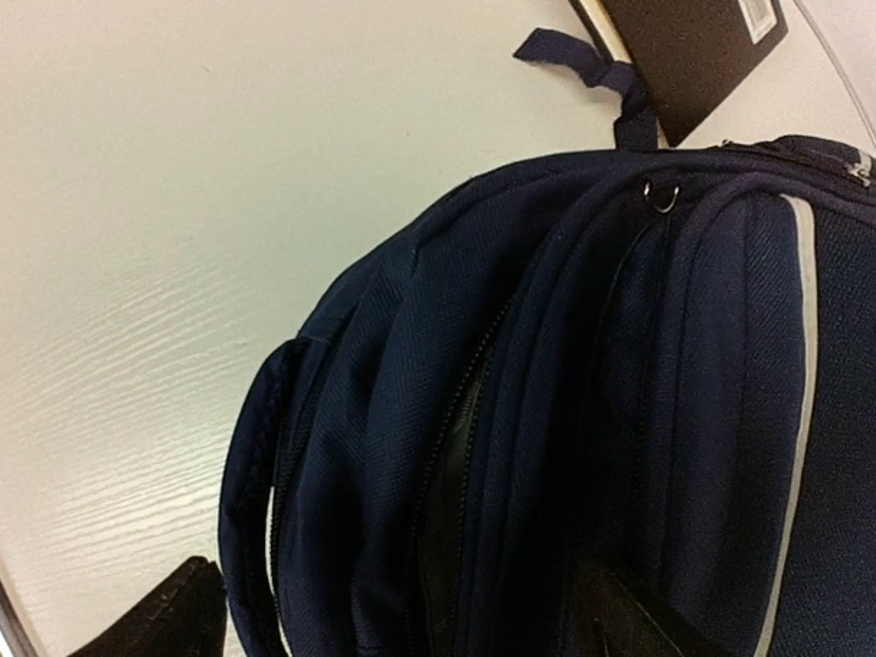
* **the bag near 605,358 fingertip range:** 62 mm
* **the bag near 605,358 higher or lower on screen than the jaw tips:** higher
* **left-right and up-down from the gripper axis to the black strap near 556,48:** 86 mm to the right, 126 mm up
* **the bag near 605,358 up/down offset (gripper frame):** 39 mm up
